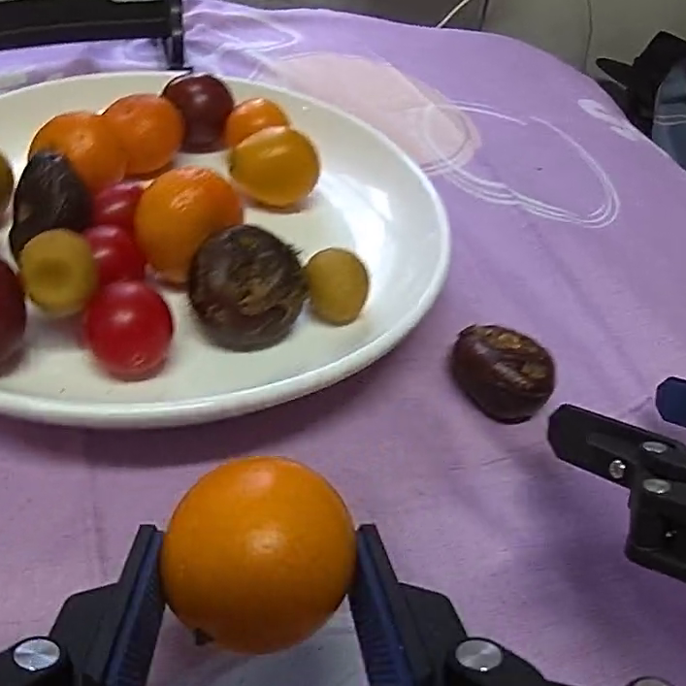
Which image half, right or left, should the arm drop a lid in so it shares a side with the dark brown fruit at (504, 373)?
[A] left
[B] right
B
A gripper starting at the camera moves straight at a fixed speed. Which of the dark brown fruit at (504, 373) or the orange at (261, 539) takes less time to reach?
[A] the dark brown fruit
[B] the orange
B
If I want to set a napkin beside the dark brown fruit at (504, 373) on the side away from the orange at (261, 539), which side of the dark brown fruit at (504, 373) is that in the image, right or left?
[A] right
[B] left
A
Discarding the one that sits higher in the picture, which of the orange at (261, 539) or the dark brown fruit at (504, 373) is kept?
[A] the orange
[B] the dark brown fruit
A
